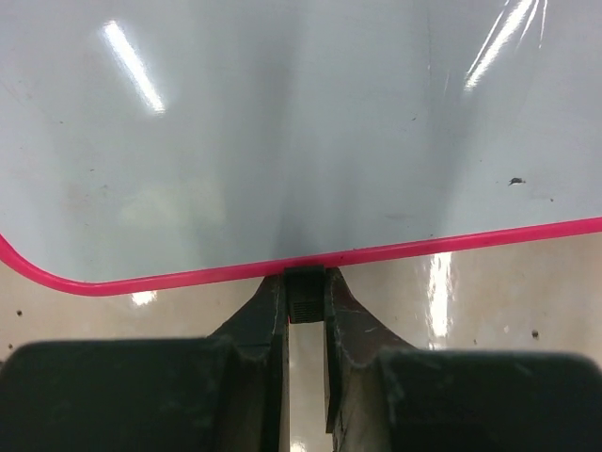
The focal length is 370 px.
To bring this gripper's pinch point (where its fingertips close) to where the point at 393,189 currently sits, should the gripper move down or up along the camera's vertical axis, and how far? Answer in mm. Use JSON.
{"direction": "up", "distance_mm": 34}

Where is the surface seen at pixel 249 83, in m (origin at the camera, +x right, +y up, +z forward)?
(-0.022, 0.056, 0.142)

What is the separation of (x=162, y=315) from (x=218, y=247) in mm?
39

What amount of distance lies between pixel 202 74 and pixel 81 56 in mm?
48

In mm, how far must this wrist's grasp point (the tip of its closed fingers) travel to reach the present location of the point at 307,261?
5

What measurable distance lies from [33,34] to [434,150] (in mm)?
162

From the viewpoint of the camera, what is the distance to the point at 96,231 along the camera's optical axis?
5.92 inches

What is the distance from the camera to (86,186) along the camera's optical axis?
0.148 metres

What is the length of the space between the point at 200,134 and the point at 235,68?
29mm

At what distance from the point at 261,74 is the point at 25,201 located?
0.109m

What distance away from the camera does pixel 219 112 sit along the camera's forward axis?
14.4 cm

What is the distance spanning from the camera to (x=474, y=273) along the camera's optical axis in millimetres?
150

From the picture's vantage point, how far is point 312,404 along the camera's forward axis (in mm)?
159

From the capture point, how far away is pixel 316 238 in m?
0.149

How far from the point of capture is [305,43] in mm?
140

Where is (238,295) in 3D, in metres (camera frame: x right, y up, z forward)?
(-0.028, -0.028, 0.153)

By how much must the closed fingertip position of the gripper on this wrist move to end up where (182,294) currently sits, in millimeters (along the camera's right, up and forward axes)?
(-53, -9, 4)

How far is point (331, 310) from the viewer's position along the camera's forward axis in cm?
10.0

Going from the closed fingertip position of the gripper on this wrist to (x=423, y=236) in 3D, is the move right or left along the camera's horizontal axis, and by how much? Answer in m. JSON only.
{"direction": "right", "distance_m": 0.047}

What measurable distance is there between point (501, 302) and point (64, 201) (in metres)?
0.185

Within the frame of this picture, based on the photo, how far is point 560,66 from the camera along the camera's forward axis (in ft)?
0.459

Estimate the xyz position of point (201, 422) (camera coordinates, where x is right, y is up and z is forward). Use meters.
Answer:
(-0.010, -0.018, 0.034)
